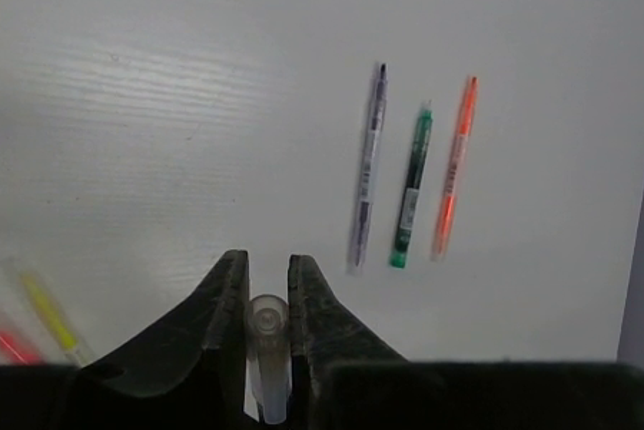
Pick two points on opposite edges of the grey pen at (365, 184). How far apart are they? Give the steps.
Actual size ~ 14.1 cm
Edges: (354, 271), (382, 65)
Size in pixels = sqrt((382 - 354)**2 + (271 - 65)**2) = 208 px
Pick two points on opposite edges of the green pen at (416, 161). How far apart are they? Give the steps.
Actual size ~ 12.1 cm
Edges: (396, 267), (428, 102)
Size in pixels = sqrt((428 - 396)**2 + (267 - 102)**2) = 168 px
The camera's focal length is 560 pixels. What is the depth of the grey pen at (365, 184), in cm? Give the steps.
Depth = focal length * actual size / size in pixels = 560 * 14.1 / 208 = 38.0 cm
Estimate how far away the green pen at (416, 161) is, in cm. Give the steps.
Depth = focal length * actual size / size in pixels = 560 * 12.1 / 168 = 40.3 cm
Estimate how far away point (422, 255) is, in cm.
42.5
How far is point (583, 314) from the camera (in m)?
0.584
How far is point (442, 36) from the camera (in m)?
0.402
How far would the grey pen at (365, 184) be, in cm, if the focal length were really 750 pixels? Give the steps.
Depth = focal length * actual size / size in pixels = 750 * 14.1 / 208 = 50.8 cm
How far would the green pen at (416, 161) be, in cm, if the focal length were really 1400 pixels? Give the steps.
Depth = focal length * actual size / size in pixels = 1400 * 12.1 / 168 = 100.8 cm
